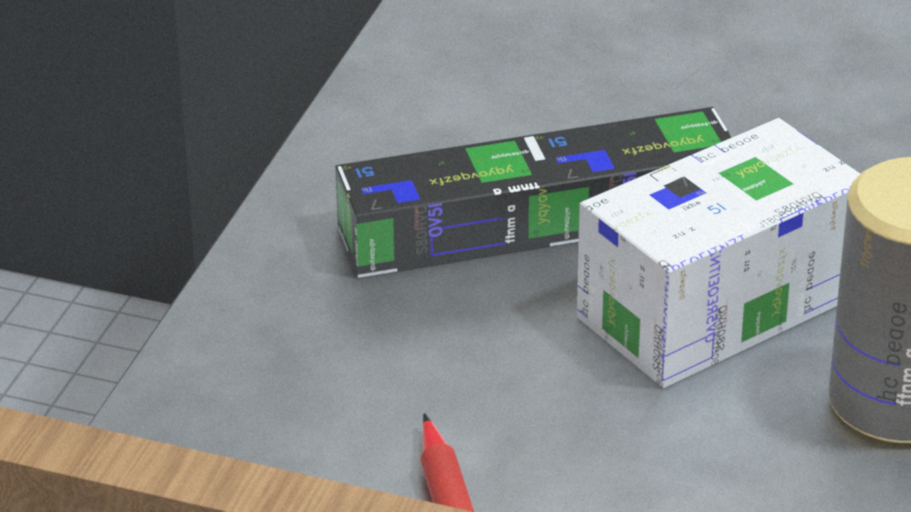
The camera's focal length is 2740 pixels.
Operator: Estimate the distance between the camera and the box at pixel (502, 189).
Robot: Approx. 4.5 ft
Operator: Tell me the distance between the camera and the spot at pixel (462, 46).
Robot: Approx. 5.1 ft
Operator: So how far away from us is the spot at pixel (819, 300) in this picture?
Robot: Approx. 4.4 ft
